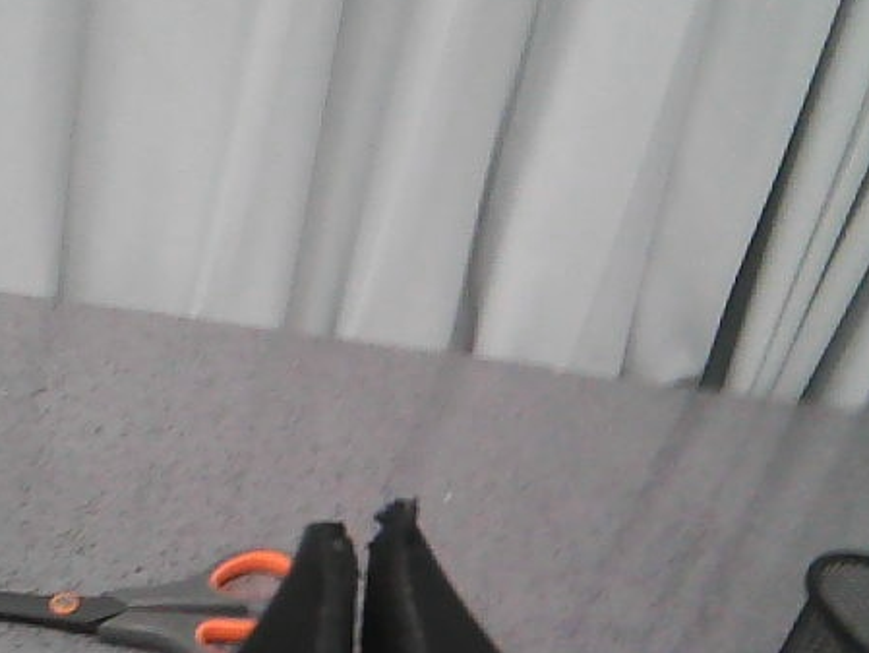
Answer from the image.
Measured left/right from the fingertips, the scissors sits 66 mm to the left.
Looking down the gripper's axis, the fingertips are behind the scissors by 235 mm.
